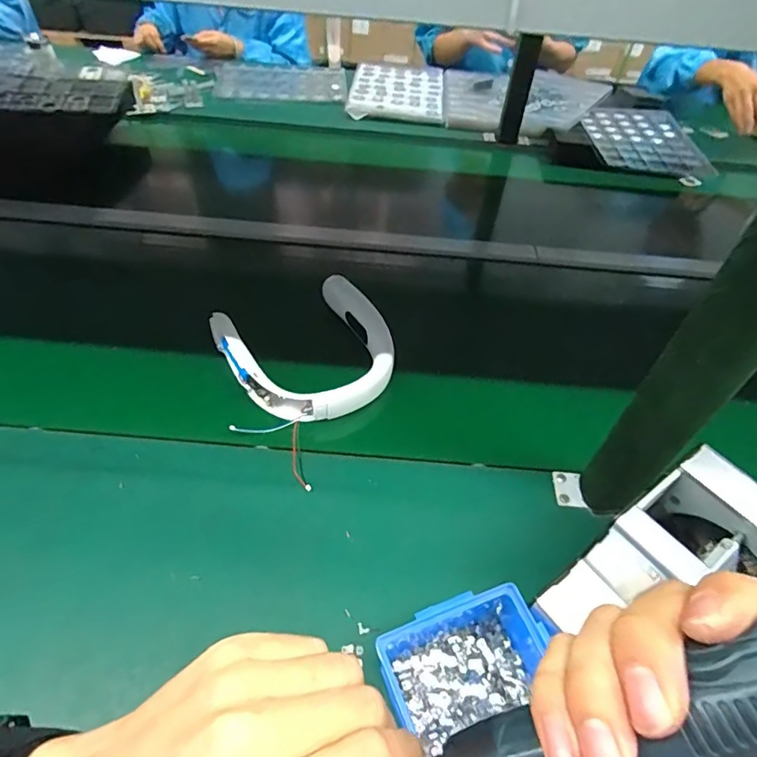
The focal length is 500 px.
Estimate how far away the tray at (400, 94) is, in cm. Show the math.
Edges: (348, 91), (442, 96)
Actual size ≈ 23.9 cm
Size in pixels = √((442 − 348)² + (96 − 91)²) = 94 px
Depth = focal length × actual size / size in pixels = 500 × 23.9 / 94 = 127.1 cm
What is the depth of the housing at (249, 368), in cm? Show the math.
Edges: (234, 376), (388, 328)
Actual size ≈ 19.9 cm
Size in pixels = √((388 − 234)² + (376 − 328)²) = 161 px
Depth = focal length × actual size / size in pixels = 500 × 19.9 / 161 = 61.8 cm
